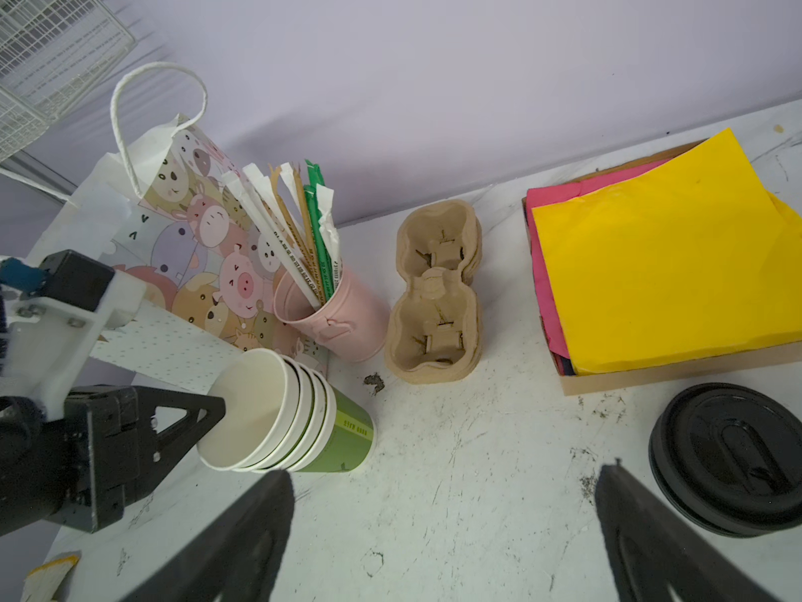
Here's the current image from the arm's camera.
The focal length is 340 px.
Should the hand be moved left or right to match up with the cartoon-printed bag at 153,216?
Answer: left
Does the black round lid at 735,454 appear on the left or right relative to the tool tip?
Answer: right
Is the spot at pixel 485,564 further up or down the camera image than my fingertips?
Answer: down
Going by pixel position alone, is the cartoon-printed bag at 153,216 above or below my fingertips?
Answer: above
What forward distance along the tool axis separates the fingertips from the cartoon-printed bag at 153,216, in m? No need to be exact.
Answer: 0.21
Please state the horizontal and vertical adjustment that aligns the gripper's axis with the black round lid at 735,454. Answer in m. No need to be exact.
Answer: 0.21 to the right, 0.11 down
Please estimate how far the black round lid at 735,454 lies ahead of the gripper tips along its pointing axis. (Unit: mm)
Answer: 97
